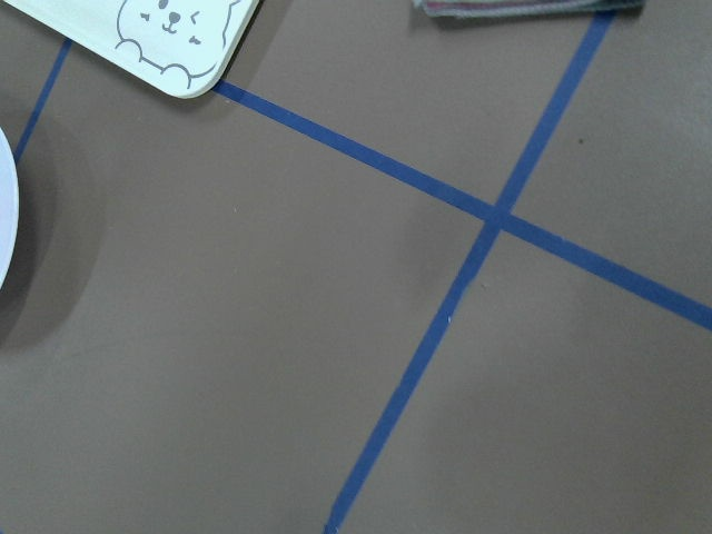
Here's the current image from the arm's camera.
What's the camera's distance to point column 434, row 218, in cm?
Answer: The depth is 31.0 cm.
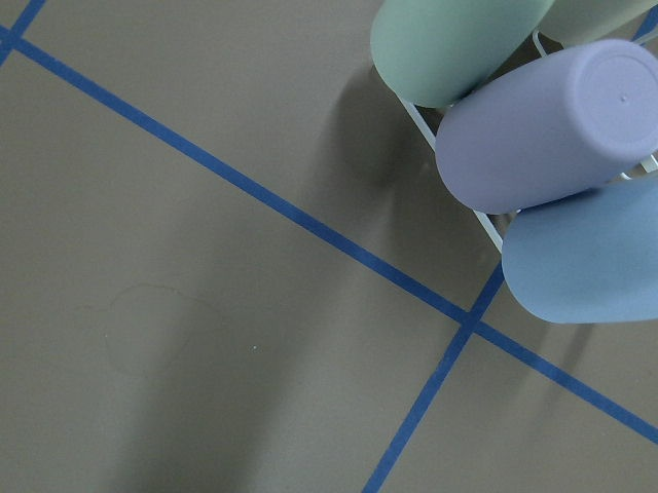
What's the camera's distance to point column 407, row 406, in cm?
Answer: The depth is 34.4 cm.
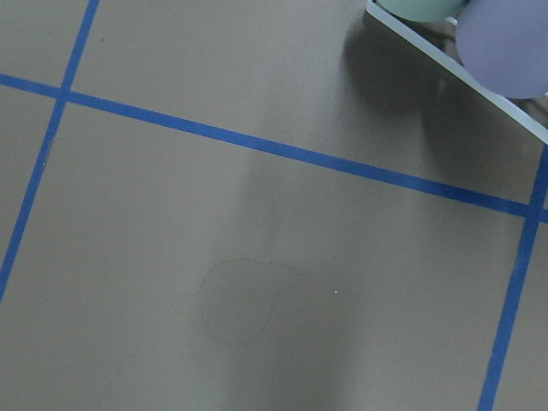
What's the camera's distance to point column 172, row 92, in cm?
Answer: The depth is 33.8 cm.
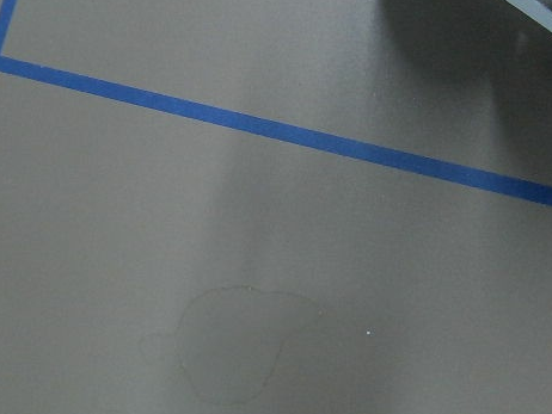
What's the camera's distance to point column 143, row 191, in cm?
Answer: The depth is 32.9 cm.
